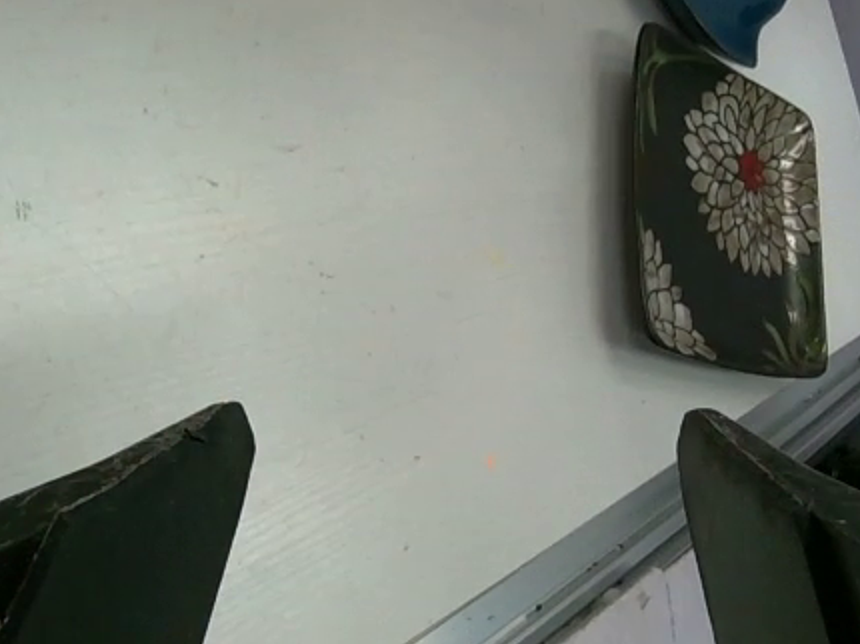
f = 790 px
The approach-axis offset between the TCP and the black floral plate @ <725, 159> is 326 millimetres.
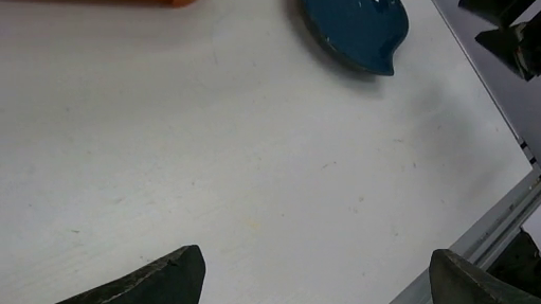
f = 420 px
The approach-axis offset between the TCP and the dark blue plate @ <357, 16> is 412 millimetres.
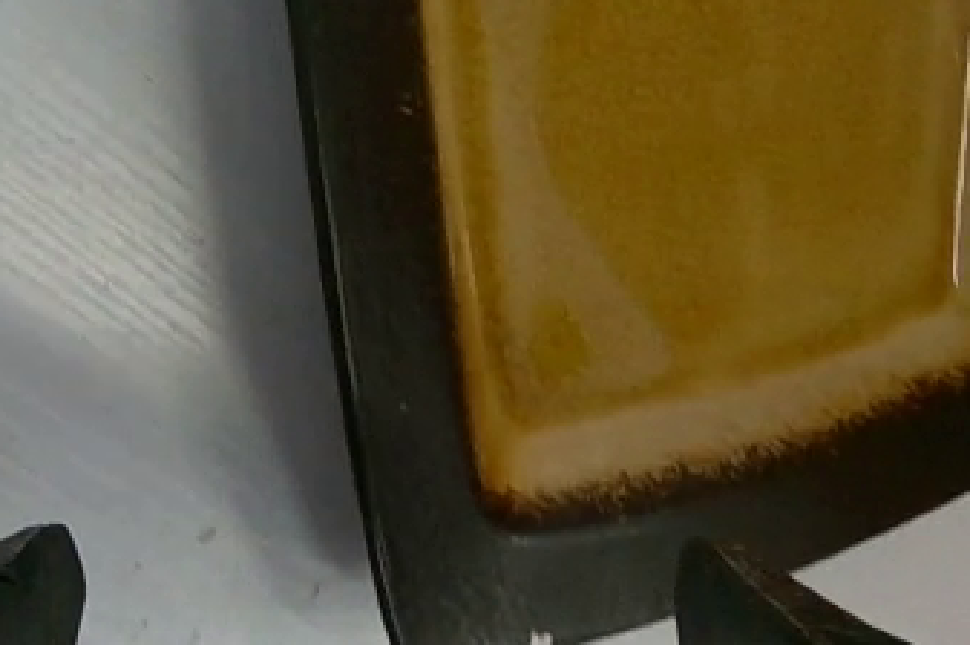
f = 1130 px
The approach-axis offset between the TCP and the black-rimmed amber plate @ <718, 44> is 104 millimetres.
